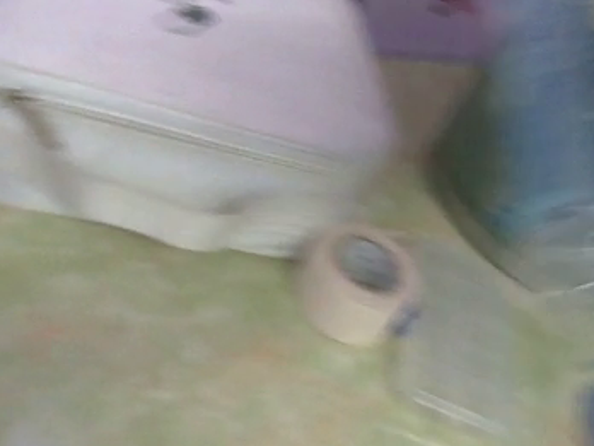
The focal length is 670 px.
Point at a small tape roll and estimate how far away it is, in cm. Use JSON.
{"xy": [359, 281], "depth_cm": 38.4}
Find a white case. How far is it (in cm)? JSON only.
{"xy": [133, 76], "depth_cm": 34.2}
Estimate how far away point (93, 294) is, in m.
0.353
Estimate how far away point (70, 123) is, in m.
0.327
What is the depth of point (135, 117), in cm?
32.9
